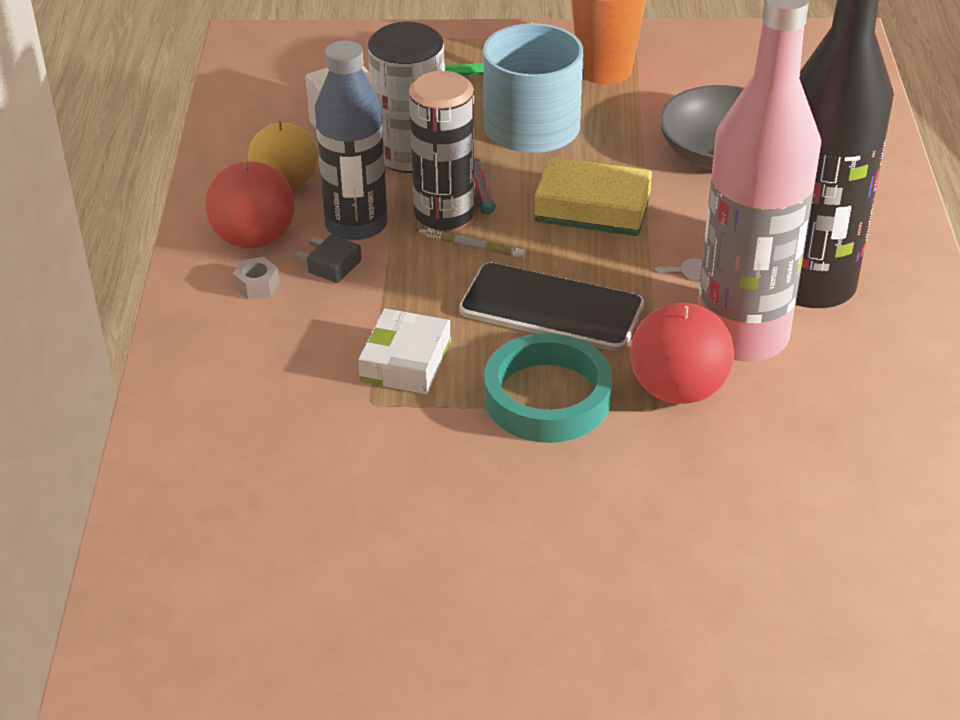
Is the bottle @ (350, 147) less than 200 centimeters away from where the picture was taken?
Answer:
Yep
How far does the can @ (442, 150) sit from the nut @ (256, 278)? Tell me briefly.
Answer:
approx 19 centimeters
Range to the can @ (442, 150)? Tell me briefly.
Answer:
Maybe 136 centimeters.
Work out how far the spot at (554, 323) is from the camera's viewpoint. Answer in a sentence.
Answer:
That's 132 centimeters.
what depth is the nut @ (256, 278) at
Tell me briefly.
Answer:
Somewhere near 135 centimeters.
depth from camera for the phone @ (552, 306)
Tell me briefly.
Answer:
Looks like 133 centimeters.
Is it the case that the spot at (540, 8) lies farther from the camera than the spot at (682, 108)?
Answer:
Yep
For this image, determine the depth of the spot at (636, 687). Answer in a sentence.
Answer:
I'd estimate 106 centimeters.
